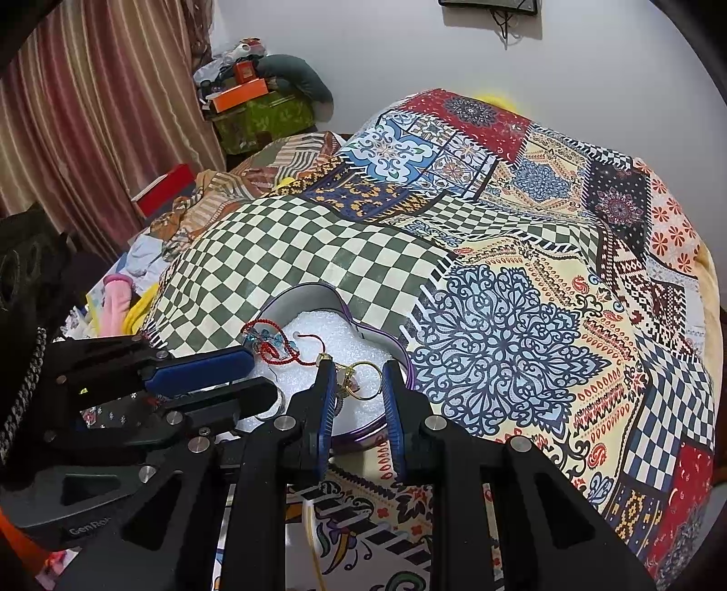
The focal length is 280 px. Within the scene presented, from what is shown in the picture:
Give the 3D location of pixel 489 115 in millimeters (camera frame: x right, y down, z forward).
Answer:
(277, -379, 432)

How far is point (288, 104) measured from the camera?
123.0 cm

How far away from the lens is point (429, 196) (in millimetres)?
324

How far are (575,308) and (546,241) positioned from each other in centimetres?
7.9

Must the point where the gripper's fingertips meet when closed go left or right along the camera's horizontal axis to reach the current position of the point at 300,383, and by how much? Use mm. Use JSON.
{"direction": "left", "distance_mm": 30}

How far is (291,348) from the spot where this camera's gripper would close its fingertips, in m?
0.05

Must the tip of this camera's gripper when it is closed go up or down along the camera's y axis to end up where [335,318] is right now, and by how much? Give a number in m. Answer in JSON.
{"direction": "up", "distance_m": 0.026}

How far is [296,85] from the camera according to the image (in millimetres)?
1153

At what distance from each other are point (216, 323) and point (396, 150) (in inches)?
13.76

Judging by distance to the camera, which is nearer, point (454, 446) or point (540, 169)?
point (454, 446)

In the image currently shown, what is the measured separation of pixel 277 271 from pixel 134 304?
1.715 feet

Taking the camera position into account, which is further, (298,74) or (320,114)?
(320,114)

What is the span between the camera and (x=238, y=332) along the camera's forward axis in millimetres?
200

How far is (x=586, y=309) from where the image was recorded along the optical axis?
0.15 m

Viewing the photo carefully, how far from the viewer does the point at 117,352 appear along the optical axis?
109 mm

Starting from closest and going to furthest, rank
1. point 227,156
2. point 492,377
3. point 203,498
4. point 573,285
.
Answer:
point 203,498 < point 492,377 < point 573,285 < point 227,156

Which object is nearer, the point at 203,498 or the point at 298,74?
the point at 203,498

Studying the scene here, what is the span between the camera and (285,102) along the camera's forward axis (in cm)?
121.0

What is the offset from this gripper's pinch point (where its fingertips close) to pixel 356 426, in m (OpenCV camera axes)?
(0.000, 0.022, -0.008)

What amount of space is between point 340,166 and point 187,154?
157.4 centimetres

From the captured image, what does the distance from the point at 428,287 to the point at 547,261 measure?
0.388ft

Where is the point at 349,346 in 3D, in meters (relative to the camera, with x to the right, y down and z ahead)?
(-0.003, 0.026, 0.156)

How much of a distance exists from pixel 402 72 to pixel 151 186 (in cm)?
121.9

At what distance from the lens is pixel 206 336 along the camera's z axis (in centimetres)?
18.9

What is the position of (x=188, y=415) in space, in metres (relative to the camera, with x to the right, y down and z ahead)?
(-0.066, 0.046, 0.090)

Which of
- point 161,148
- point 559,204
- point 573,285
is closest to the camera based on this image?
point 573,285

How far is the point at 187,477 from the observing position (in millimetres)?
51
